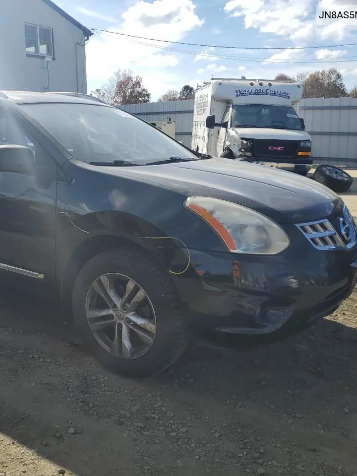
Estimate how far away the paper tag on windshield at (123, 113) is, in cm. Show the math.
Edges: (117, 109), (133, 116)
Real size ≈ 15.8 cm
Size in pixels = √((133 - 117)² + (116 - 109)²) = 17 px
Focal length ≈ 510 px
Depth = focal length · real size / size in pixels = 510 · 15.8 / 17 = 474.0 cm
